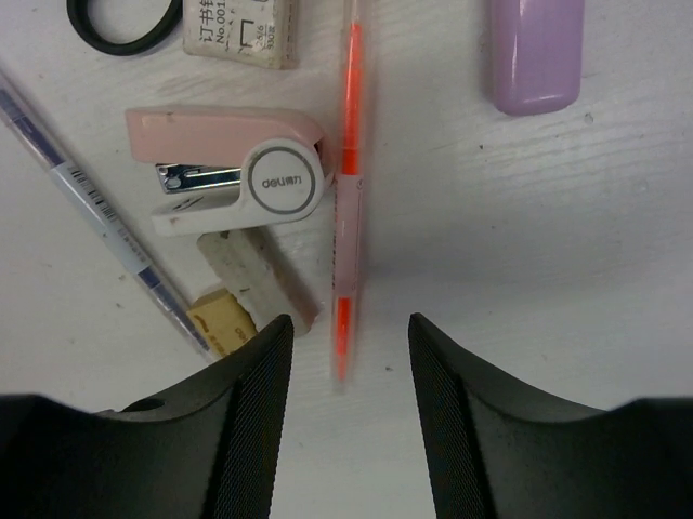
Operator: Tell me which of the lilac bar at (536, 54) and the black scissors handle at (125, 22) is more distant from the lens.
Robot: black scissors handle
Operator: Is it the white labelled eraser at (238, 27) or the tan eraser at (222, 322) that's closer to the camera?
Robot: white labelled eraser
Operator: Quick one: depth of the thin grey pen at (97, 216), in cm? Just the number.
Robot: 16.4
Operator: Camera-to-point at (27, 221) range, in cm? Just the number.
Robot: 17.5
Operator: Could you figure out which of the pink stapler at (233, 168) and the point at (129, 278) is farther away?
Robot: point at (129, 278)
